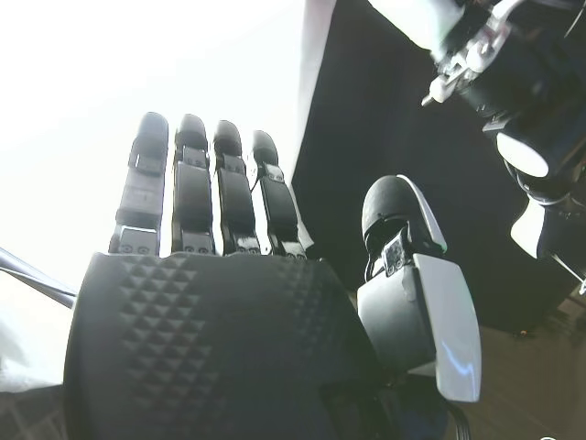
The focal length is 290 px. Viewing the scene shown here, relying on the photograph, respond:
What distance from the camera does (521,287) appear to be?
37.81 inches

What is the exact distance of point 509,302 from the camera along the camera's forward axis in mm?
1000

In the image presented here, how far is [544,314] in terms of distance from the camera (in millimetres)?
1009

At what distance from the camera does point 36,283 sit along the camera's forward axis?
0.291 meters

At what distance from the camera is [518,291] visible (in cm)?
96.9

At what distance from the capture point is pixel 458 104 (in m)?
0.703
